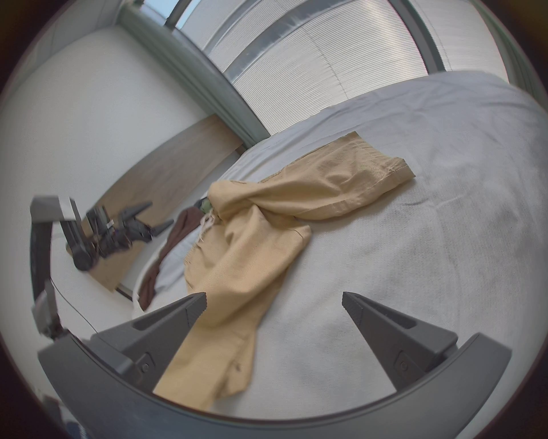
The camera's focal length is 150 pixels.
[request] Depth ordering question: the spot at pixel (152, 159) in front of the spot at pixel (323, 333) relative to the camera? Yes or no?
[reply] No
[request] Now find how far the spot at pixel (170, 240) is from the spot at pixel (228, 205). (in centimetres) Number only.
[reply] 37.5
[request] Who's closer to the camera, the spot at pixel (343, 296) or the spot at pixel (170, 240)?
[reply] spot at pixel (343, 296)
